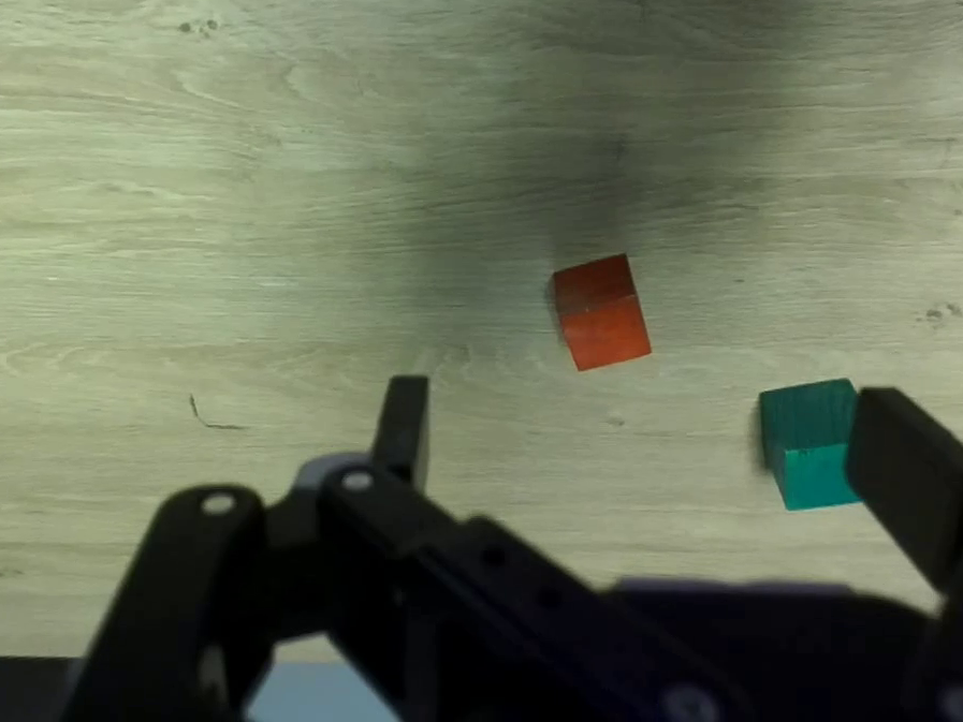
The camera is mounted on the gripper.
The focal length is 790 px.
Input: What does the orange block @ column 596, row 294 measure across (millimetres)? No need to be exact. Return JSON.
Output: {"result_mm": 42}
